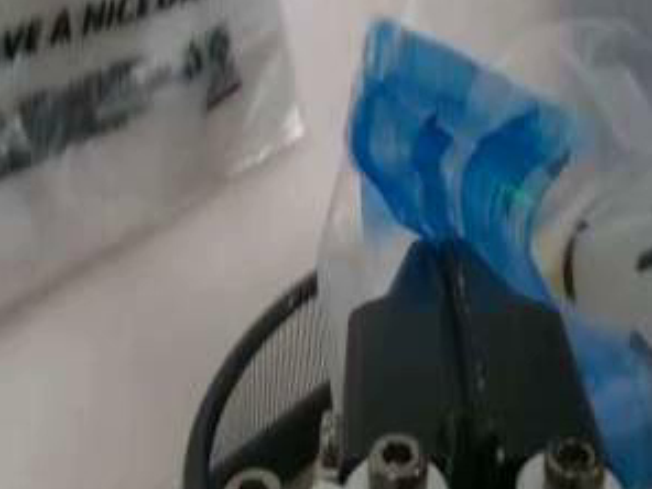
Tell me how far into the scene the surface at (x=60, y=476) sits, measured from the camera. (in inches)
It's about 21.1in away.
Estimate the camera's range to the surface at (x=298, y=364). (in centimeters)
Approximately 65.3cm.
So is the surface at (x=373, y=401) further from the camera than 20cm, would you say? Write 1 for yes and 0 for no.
0
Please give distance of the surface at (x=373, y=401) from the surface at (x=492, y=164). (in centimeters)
Just about 4.9cm.
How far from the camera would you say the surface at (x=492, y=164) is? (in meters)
Approximately 0.130m.
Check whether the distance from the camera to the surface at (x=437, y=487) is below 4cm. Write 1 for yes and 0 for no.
0
